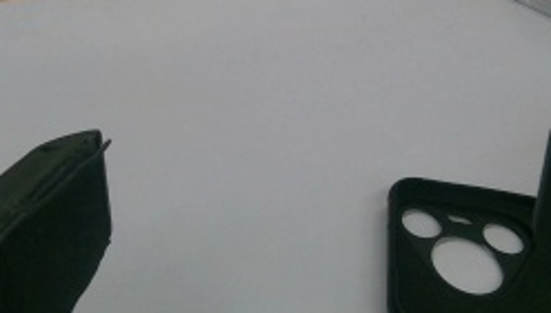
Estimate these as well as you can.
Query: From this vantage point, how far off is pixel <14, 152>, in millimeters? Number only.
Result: 243
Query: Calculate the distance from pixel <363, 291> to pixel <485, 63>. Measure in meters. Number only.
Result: 0.221
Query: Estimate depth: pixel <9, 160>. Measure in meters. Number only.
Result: 0.239
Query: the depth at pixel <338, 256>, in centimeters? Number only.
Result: 20.4
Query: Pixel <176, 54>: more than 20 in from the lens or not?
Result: No
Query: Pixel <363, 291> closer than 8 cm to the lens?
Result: No
